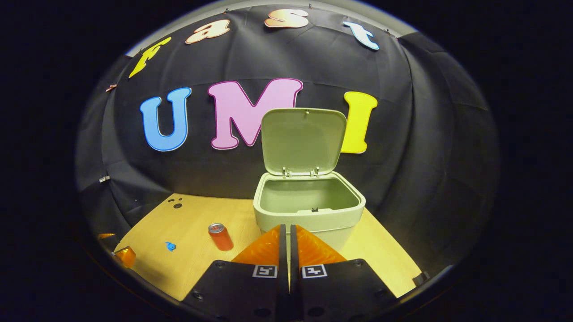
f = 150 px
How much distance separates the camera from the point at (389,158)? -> 596 mm
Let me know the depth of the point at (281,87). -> 436 mm
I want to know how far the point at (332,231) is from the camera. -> 208 mm
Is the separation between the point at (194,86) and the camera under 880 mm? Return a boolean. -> true
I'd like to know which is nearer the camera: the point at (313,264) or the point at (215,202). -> the point at (313,264)
